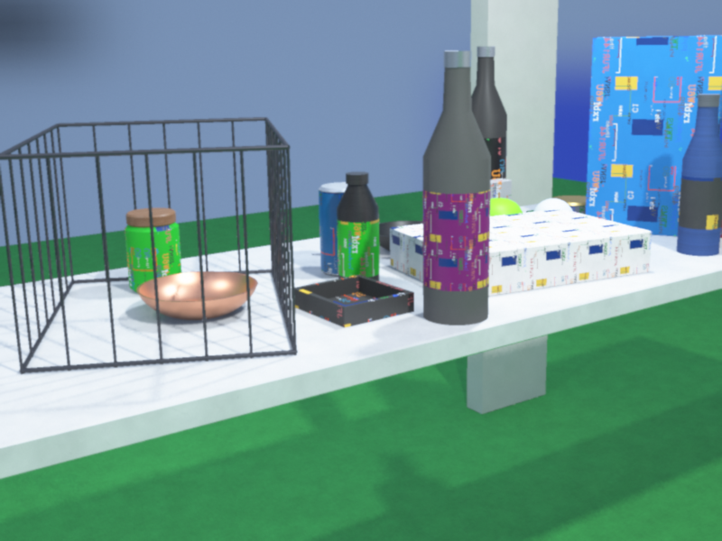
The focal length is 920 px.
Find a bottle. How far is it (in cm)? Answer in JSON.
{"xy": [357, 229], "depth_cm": 118.0}
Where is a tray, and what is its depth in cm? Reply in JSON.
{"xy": [353, 294], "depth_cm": 116.3}
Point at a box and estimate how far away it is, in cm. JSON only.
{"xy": [645, 124], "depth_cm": 145.6}
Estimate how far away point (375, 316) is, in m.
1.061
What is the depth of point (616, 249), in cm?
122.4
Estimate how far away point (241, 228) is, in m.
5.616
